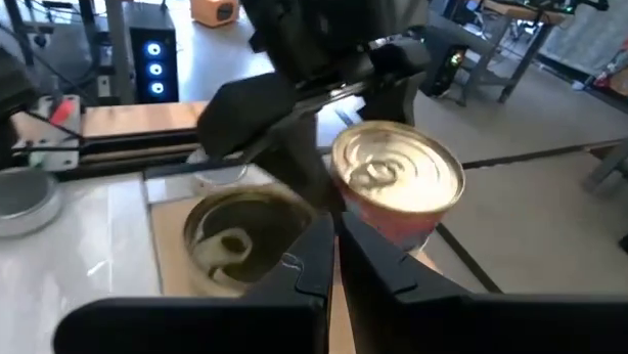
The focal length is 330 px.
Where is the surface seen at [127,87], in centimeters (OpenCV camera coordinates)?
(-73.6, -35.3, 130.0)

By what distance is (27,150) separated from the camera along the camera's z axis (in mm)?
439

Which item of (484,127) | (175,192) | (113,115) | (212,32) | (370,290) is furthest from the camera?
(212,32)

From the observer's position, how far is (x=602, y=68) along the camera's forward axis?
4352 mm

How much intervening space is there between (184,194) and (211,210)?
294mm

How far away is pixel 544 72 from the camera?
15.531 ft

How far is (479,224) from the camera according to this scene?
1.880m

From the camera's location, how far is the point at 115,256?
388 millimetres

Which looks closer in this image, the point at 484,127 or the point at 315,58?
the point at 315,58

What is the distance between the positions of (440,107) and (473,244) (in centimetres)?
167.5

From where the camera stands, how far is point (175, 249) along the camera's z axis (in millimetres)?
239

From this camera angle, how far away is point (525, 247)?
5.950 ft

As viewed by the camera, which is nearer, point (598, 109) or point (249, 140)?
point (249, 140)

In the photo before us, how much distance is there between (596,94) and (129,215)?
18.677ft

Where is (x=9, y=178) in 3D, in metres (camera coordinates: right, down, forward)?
(-0.374, 0.002, 0.404)

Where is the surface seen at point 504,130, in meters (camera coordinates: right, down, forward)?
(1.691, -0.412, 2.950)

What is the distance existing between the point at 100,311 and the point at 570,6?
4712 millimetres

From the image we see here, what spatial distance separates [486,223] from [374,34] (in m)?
1.997

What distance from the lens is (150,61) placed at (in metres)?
1.594

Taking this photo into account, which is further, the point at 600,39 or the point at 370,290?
the point at 600,39

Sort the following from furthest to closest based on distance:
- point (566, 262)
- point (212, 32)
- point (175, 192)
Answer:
point (212, 32)
point (566, 262)
point (175, 192)

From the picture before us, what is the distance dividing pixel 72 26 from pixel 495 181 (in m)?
3.167

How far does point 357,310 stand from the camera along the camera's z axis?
8.5 cm
